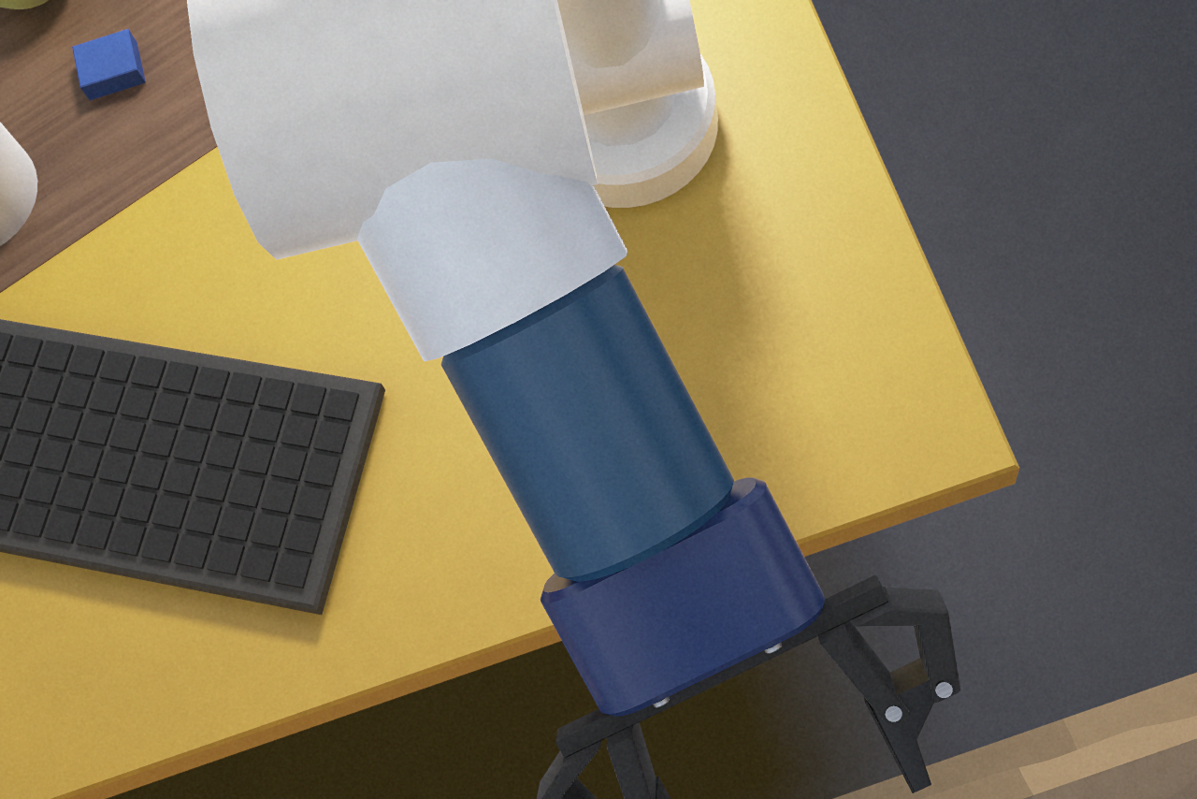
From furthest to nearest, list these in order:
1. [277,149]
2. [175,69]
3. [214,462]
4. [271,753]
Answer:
[271,753], [175,69], [214,462], [277,149]

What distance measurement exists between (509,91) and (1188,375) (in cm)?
141.0

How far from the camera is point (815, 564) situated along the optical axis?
168.1 cm

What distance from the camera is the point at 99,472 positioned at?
3.161ft

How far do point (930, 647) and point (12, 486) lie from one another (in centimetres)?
63.9

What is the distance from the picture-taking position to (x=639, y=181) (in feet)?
3.183

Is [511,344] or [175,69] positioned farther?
[175,69]

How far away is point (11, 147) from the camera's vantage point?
1023 millimetres

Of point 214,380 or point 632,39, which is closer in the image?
point 632,39

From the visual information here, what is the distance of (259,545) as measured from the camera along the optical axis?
936mm

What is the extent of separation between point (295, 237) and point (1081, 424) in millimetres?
1364

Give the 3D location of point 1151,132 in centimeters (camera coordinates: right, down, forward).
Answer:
(56.7, -27.4, 180.5)

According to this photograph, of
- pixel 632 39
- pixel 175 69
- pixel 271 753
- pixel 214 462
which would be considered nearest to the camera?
pixel 632 39

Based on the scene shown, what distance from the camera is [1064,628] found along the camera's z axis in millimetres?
1630

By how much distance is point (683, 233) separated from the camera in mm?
990

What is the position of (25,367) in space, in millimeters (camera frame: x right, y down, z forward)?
(-323, -18, 993)

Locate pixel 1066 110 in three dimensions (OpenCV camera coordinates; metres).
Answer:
(0.485, -0.299, 1.826)

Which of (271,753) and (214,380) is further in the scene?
(271,753)

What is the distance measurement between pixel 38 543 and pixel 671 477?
59.4cm

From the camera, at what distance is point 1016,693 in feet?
5.293

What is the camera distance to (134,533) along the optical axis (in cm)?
94.4

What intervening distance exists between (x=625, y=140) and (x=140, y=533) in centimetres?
33.8

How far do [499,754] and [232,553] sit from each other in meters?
0.768
